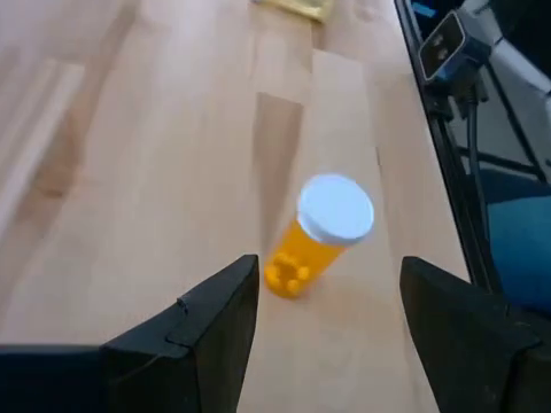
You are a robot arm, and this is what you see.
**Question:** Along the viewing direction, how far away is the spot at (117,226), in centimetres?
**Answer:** approximately 16.9 centimetres

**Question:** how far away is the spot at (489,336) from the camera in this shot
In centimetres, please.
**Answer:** approximately 6.3 centimetres

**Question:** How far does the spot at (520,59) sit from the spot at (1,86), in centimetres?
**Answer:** approximately 298.6 centimetres

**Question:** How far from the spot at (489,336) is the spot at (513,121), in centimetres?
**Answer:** approximately 249.9 centimetres

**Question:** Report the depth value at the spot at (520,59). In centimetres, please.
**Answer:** approximately 238.5 centimetres

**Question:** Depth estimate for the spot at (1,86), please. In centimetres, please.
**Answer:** approximately 19.1 centimetres

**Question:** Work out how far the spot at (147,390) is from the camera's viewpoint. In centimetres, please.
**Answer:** approximately 4.3 centimetres

